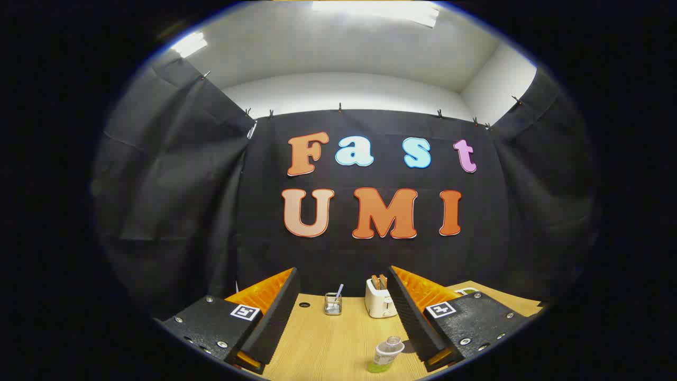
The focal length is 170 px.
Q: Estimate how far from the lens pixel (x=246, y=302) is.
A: 7.9 centimeters.
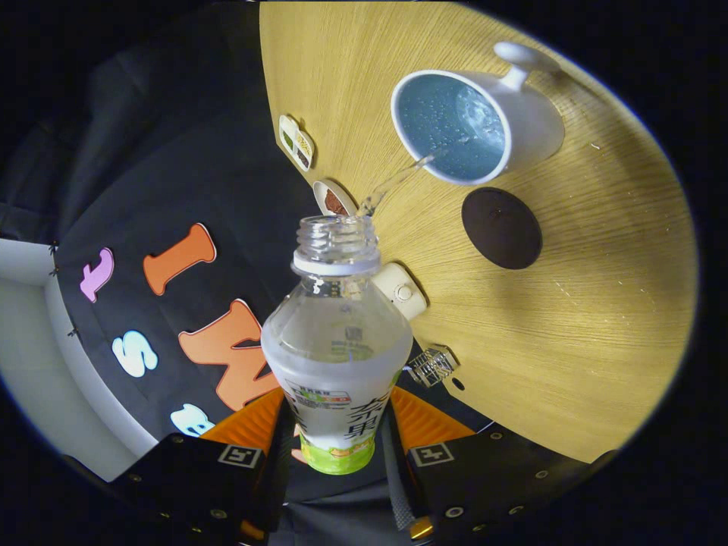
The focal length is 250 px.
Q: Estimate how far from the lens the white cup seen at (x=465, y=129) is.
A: 13.8 centimeters.
